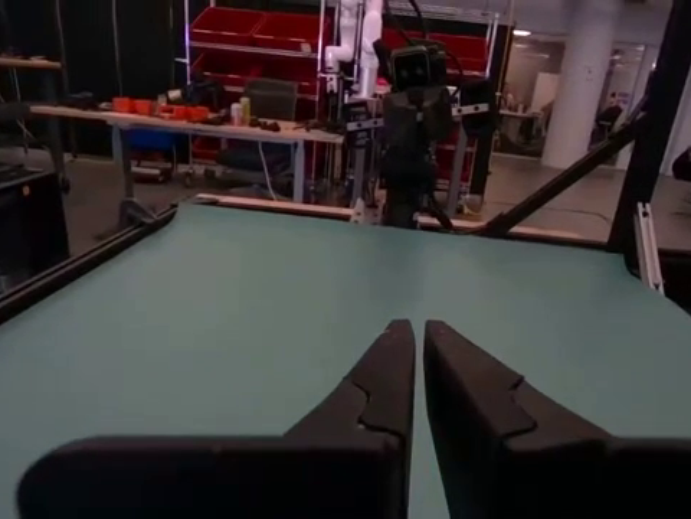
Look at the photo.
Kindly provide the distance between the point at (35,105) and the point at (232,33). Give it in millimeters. Close to 1811 mm.
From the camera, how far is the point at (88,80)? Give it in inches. Roughly 159.0 in.
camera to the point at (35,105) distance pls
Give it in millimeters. Maybe 3086 mm.
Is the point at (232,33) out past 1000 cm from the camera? No
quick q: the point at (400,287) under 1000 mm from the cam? Yes
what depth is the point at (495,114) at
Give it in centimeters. About 56.0 cm from the camera.
